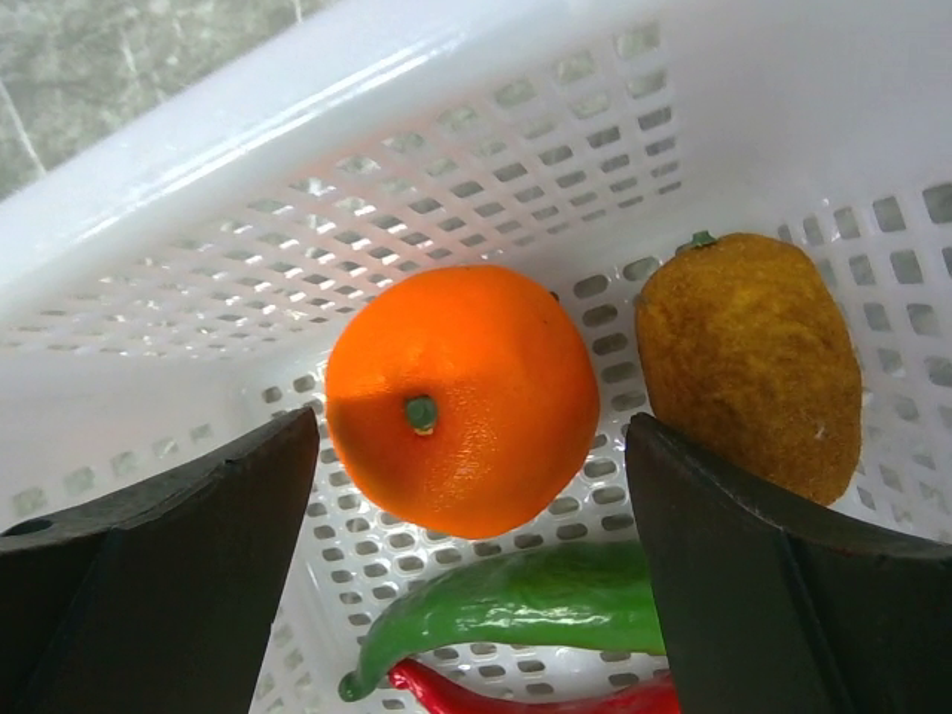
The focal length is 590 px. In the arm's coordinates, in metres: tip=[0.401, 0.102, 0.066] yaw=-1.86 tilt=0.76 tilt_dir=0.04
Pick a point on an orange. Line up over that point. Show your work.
Orange: at (461, 383)
Where the gripper would land: (466, 425)
Gap right in the picture ≈ 0.005 m
Gap up in the picture ≈ 0.015 m
Picture right, in the arm's axes = (cos(yaw), sin(yaw)) = (cos(-1.86), sin(-1.86)) = (-0.285, -0.958)
Picture up, in the arm's axes = (-sin(yaw), cos(yaw)) = (0.958, -0.285)
Move = gap right · picture right + gap up · picture up = 0.005 · (-0.285, -0.958) + 0.015 · (0.958, -0.285) = (0.013, -0.009) m
Goal = tip + move = (0.401, 0.102) + (0.013, -0.009) = (0.414, 0.093) m
Length of the move = √(0.013² + (-0.009)²) = 0.016 m
Lined up already (within 0.02 m)? 0.016 < 0.02, so yes
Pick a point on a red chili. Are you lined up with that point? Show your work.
Red chili: at (411, 673)
Where the gripper would land: (466, 425)
Gap right in the picture ≈ -0.039 m
Gap up in the picture ≈ -0.114 m
Picture right, in the arm's axes = (cos(yaw), sin(yaw)) = (cos(-1.86), sin(-1.86)) = (-0.285, -0.958)
Picture up, in the arm's axes = (-sin(yaw), cos(yaw)) = (0.958, -0.285)
Move = gap right · picture right + gap up · picture up = -0.039 · (-0.285, -0.958) + (-0.114) · (0.958, -0.285) = (-0.098, 0.070) m
Goal = tip + move = (0.401, 0.102) + (-0.098, 0.070) = (0.303, 0.172) m
Length of the move = √((-0.098)² + 0.070²) = 0.120 m
Lined up (within 0.02 m)? 0.120 ≥ 0.02, so no
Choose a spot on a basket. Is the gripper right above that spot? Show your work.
Basket: at (186, 268)
Where the gripper would land: (466, 425)
Gap right in the picture ≈ -0.056 m
Gap up in the picture ≈ 0.041 m
Picture right, in the arm's axes = (cos(yaw), sin(yaw)) = (cos(-1.86), sin(-1.86)) = (-0.285, -0.958)
Picture up, in the arm's axes = (-sin(yaw), cos(yaw)) = (0.958, -0.285)
Move = gap right · picture right + gap up · picture up = -0.056 · (-0.285, -0.958) + 0.041 · (0.958, -0.285) = (0.055, 0.042) m
Goal = tip + move = (0.401, 0.102) + (0.055, 0.042) = (0.456, 0.144) m
Length of the move = √(0.055² + 0.042²) = 0.069 m
Lined up (within 0.02 m)? 0.069 ≥ 0.02, so no
